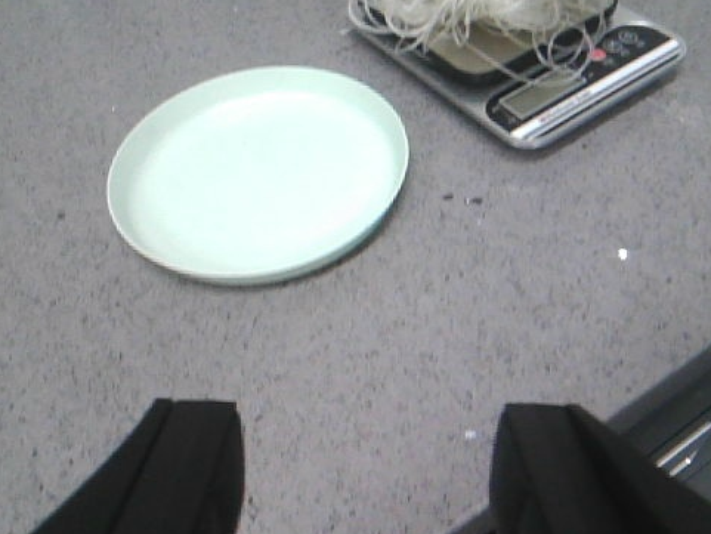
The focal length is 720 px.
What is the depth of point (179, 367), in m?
0.377
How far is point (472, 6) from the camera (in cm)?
45.2
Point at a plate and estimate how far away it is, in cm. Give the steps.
Location: (262, 172)
Endpoints: (110, 175), (404, 175)
Span in pixels = 404 − 110 = 294 px
Physical span ≈ 18.0 cm
Distance = focal length × physical span / span in pixels = 720 × 18.0 / 294 = 44.1 cm
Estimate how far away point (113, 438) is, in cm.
35.5
